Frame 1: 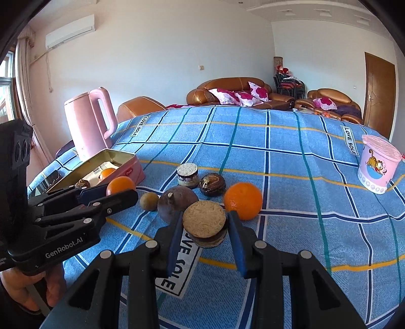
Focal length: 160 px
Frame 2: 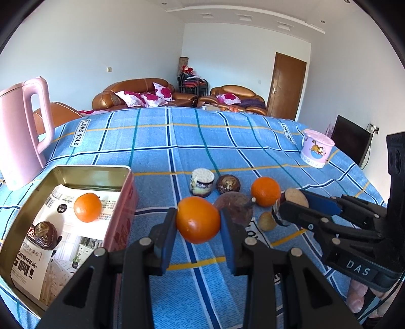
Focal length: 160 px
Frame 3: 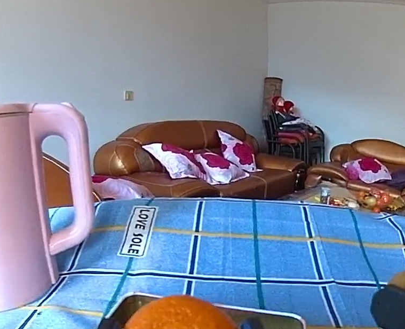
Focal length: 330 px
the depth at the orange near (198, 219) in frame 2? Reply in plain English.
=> The z-distance from the camera to the orange near (198, 219) in frame 2 is 10 cm.
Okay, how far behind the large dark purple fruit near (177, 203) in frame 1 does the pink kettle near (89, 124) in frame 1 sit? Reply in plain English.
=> Relative to the large dark purple fruit near (177, 203) in frame 1, the pink kettle near (89, 124) in frame 1 is further back by 20 cm.
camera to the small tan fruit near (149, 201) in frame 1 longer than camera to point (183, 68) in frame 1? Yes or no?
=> No
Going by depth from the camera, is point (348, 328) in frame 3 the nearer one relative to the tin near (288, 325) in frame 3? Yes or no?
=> No
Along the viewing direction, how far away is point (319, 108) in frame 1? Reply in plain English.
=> The camera sees point (319, 108) in frame 1 at a depth of 218 cm.
